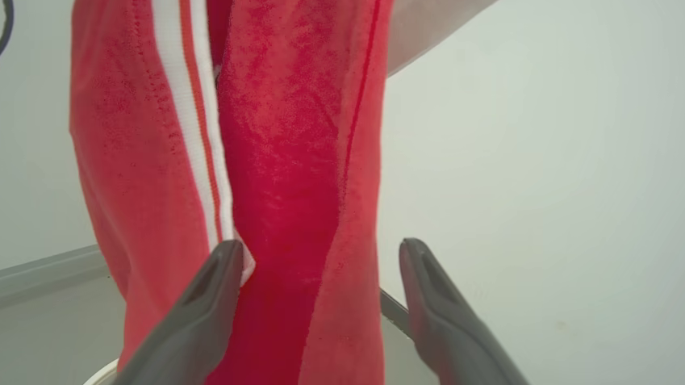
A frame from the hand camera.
lens-to-spot at [574, 43] distance: 46 cm
estimated 3D distance, the spot at [623, 320] to the spot at [520, 59]: 35 cm
direct distance the spot at [637, 168]–the spot at [620, 317]: 19 cm
the spot at [620, 317] distance from lens: 46 cm
depth reading for the spot at [639, 343]: 45 cm
